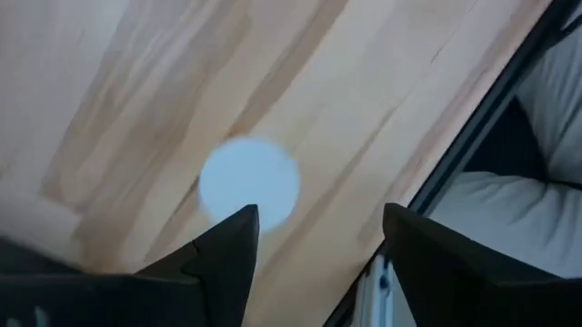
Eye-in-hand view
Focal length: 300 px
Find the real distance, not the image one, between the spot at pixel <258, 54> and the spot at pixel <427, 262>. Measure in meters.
Somewhere around 0.158 m.
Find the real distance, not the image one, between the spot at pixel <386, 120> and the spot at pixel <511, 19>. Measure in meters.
Somewhere around 0.122 m.
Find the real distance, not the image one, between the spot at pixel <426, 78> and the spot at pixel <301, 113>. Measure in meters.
Somewhere around 0.097 m.
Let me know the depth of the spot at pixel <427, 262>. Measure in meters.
Around 0.077 m.
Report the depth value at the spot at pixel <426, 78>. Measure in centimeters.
Looks like 21.3 cm.
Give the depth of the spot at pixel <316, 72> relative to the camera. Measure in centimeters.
Roughly 19.7 cm from the viewpoint.
